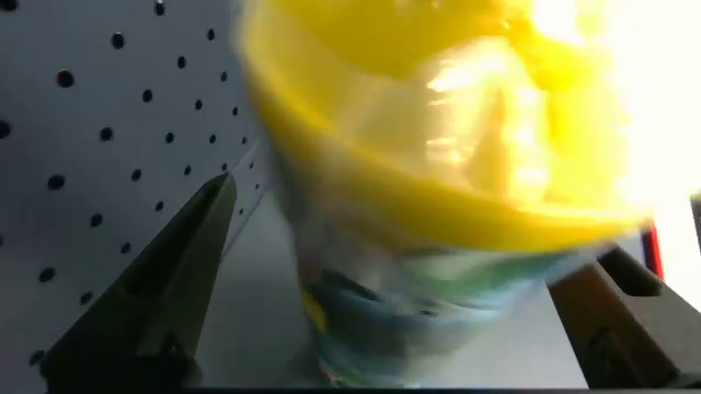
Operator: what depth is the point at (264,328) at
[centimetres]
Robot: It's 23 cm away.
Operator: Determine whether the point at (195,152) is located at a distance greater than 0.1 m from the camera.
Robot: yep
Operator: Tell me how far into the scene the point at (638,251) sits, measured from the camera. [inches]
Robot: Maybe 10 in.
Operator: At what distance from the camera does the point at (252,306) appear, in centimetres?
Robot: About 24 cm.
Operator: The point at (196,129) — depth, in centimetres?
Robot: About 20 cm from the camera.
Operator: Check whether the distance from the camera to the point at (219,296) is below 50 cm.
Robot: yep
